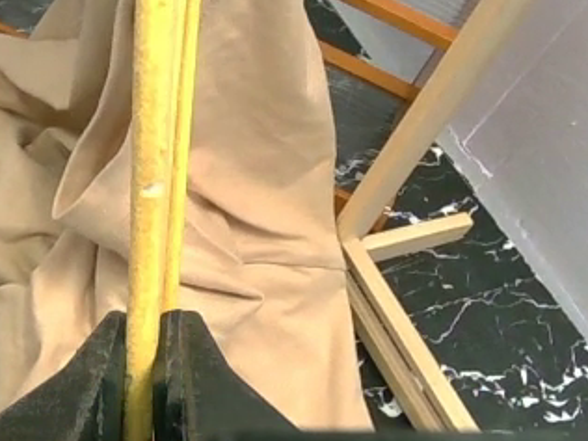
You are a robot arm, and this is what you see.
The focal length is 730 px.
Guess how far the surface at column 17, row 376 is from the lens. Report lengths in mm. 363
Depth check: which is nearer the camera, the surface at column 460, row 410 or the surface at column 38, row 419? surface at column 38, row 419
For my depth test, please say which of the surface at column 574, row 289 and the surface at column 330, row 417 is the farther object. surface at column 574, row 289
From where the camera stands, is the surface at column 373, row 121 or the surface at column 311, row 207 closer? surface at column 311, row 207
